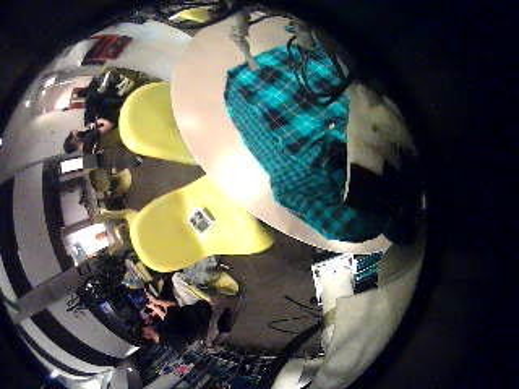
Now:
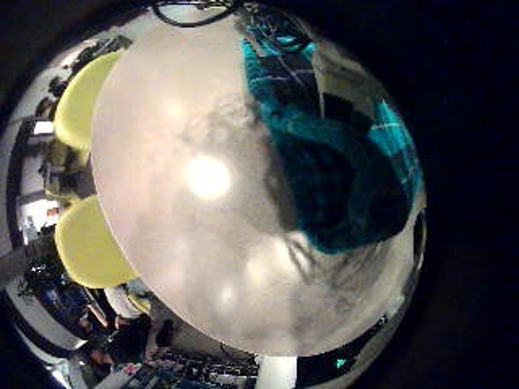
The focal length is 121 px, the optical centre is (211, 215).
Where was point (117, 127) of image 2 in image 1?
[213, 133]
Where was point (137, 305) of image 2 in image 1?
[197, 294]
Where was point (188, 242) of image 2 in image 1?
[260, 166]
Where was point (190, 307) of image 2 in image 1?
[266, 204]
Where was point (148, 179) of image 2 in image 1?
[239, 149]
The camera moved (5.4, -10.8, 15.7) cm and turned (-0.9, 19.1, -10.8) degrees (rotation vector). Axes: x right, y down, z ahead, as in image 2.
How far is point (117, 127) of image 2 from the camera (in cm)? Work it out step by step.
In image 1: (213, 133)
Lens distortion: too large to triangulate
Estimated depth ≈ 8.4 cm
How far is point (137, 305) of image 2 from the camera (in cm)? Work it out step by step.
In image 1: (197, 294)
Lens distortion: too large to triangulate
Estimated depth ≈ 85.1 cm
